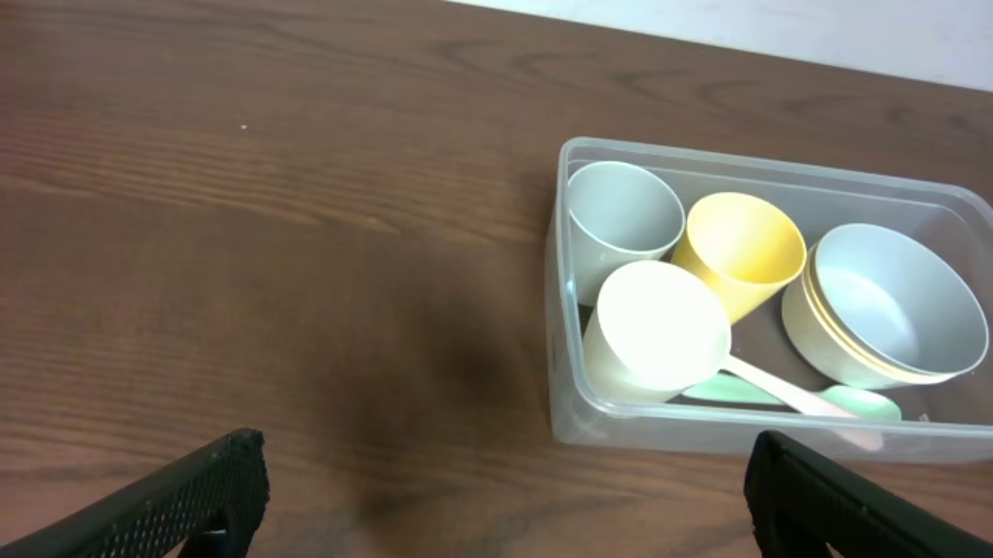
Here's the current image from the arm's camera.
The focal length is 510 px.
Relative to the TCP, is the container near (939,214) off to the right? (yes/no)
yes

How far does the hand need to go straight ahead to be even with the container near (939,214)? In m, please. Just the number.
0.277

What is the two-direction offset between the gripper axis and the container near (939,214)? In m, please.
0.319 right and 0.043 down

